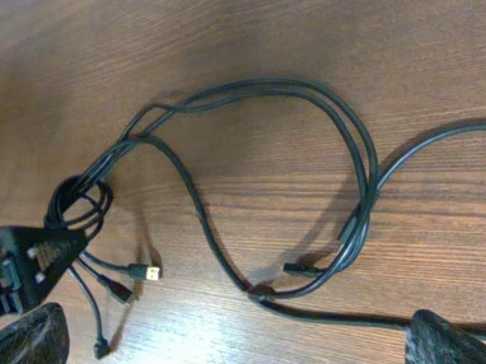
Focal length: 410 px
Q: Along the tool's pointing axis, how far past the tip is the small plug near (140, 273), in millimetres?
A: 283
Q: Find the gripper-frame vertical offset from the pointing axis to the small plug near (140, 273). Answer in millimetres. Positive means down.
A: 196
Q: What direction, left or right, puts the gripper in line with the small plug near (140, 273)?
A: left
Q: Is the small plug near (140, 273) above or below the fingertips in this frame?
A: above
